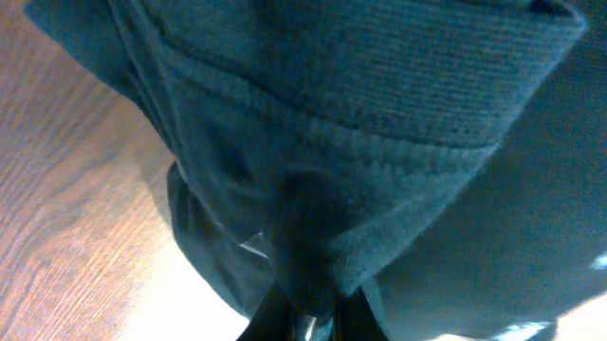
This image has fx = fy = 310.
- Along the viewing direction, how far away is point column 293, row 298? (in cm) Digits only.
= 7.4
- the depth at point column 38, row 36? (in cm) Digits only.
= 11.7
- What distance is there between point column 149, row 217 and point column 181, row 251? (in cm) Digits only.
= 2.6
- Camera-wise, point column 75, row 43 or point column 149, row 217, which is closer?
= point column 75, row 43
